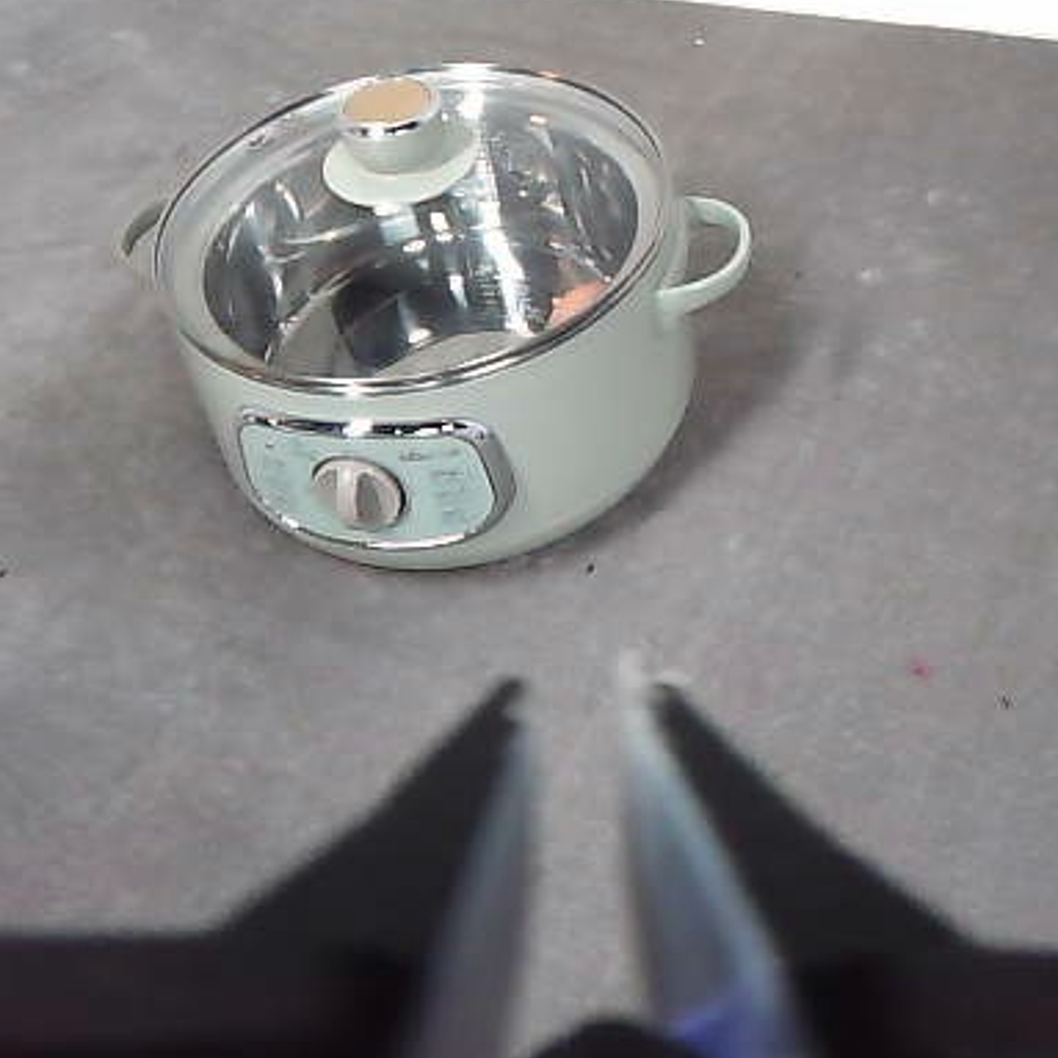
narrower than 4 inches, the pot at pixel (432, 371)? Return JSON.
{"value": false}
What distance is the pot at pixel (432, 371) from the camera at? Use inches. Return JSON.
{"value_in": 19.9}
From the grey table at pixel (1020, 468), how far is the pot at pixel (432, 371)? Use inches. Return JSON.
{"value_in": 11.6}
